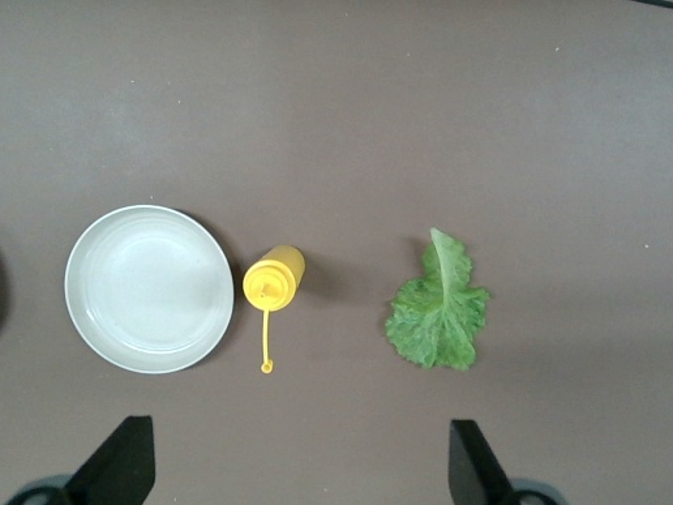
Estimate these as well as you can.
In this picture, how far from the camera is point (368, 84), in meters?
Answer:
Roughly 0.568 m.
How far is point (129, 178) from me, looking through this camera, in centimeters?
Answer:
Close to 59.0 cm.
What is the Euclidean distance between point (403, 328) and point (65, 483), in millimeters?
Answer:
I get 500 mm.
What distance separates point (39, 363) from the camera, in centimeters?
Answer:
I'd estimate 62.4 cm.
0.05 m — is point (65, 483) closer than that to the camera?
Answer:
no
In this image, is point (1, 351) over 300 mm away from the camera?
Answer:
yes
